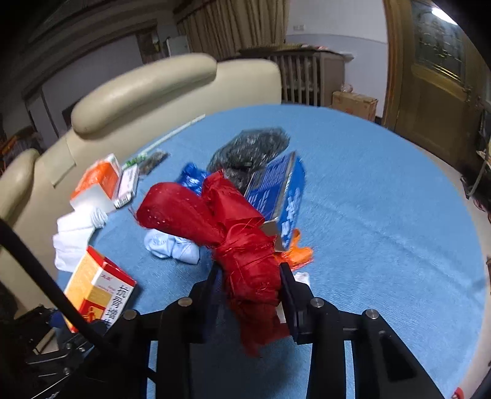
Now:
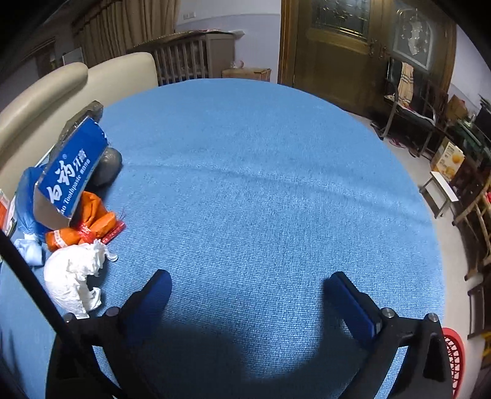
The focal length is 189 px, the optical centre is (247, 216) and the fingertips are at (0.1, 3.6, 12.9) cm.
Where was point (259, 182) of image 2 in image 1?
[405, 252]
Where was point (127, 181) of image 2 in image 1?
[305, 216]
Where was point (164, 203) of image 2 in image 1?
[343, 249]
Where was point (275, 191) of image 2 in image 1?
[412, 263]
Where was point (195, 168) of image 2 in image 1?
[364, 226]
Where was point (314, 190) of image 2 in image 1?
[431, 266]
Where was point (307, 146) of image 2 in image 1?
[432, 226]
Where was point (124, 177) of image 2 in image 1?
[301, 211]
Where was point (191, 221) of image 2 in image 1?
[365, 272]
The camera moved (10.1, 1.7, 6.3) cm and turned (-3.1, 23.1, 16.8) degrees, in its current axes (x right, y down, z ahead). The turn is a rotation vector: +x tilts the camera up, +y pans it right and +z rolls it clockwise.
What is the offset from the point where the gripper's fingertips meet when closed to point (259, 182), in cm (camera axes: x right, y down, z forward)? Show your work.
Match in image 1: (405, 252)
Lens distortion: too large to triangulate
Estimated depth ≈ 16.4 cm
Right of the camera = (x - centre x) × depth / focal length = (259 - 247) × 16.4 / 189 = 1.0 cm
Down from the camera = (y - centre y) × depth / focal length = (182 - 216) × 16.4 / 189 = -3.0 cm
Offset = (right, down, depth) - fingertips = (1.0, -3.0, 16.4) - (0.1, 3.6, 12.9) = (0.9, -6.6, 3.5) cm
Would closing now pinch that exact spot? no
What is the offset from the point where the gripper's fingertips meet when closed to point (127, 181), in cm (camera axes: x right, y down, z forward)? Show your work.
Match in image 1: (305, 216)
Lens distortion: too large to triangulate
Estimated depth ≈ 16.9 cm
Right of the camera ≈ -12.8 cm
Down from the camera ≈ -3.7 cm
Offset = (right, down, depth) - fingertips = (-12.8, -3.7, 16.9) - (0.1, 3.6, 12.9) = (-12.9, -7.3, 4.0) cm
Would closing now pinch that exact spot? no
